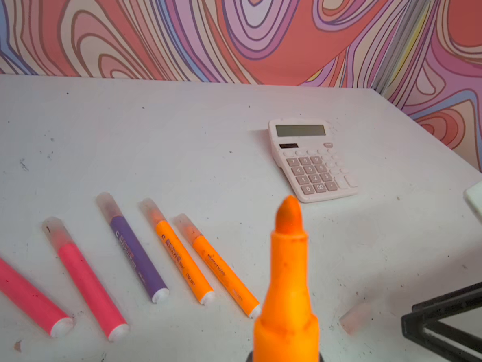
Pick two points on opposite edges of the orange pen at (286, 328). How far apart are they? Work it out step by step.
True size: about 1.5 cm
Edge pixels: (254, 328), (319, 329)
Apparent size = sqrt((319 - 254)^2 + (329 - 328)^2) = 65 px
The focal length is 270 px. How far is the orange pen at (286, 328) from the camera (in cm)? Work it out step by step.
Distance = focal length * true size / apparent size = 270 * 1.5 / 65 = 6.2 cm
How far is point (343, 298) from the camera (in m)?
0.30
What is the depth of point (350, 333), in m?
0.28
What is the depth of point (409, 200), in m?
0.47
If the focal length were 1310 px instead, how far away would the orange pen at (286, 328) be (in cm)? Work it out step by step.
Distance = focal length * true size / apparent size = 1310 * 1.5 / 65 = 30.2 cm
